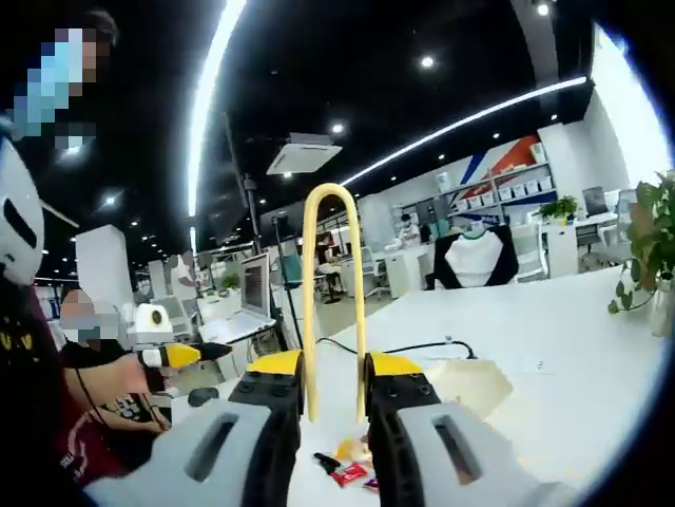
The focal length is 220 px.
Camera distance of pixel (x=418, y=344) in cm? A rough figure will do. -> 54 cm
In this image, is pixel (x=303, y=436) over 70 cm away from the camera? -> no
Which is further into the scene, pixel (x=392, y=397) or pixel (x=483, y=322)? -> pixel (x=483, y=322)
